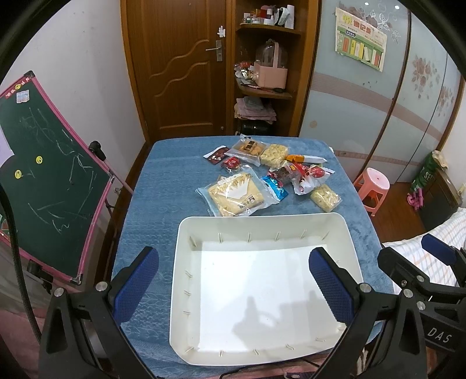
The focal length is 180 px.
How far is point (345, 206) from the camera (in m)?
0.424
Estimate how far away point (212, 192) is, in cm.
41.5
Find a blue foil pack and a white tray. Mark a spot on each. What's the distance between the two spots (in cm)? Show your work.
Blue foil pack: at (279, 191), depth ≈ 43.6 cm
White tray: at (248, 301), depth ≈ 28.8 cm
Offset across the image ≈ 22.4 cm
Depth offset = 43.6 - 28.8 = 14.8 cm
Straight-line distance = √(offset across the image² + depth offset²) = √(22.4² + 14.8²) = 26.8 cm
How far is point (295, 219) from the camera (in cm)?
31.6
